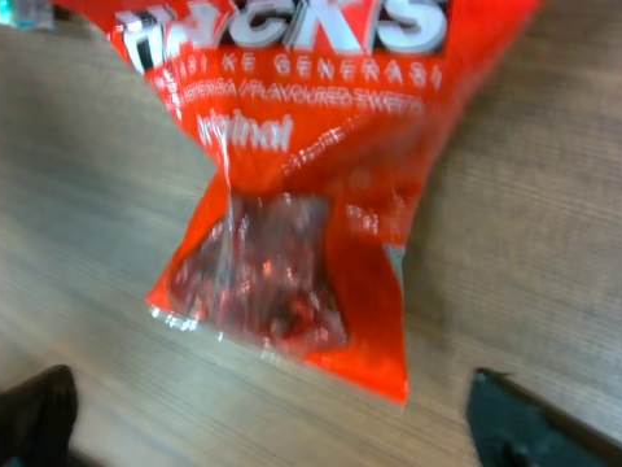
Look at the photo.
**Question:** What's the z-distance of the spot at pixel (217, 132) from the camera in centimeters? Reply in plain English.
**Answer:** 10.4cm.

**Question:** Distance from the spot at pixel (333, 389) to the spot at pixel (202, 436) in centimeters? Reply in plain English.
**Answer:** 11.4cm

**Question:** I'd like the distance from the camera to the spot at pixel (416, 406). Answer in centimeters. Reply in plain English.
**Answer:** Roughly 17.8cm from the viewpoint.

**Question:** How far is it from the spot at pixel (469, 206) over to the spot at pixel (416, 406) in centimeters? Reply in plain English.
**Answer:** They're about 8.9cm apart.

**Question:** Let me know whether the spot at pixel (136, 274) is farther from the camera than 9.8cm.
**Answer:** yes

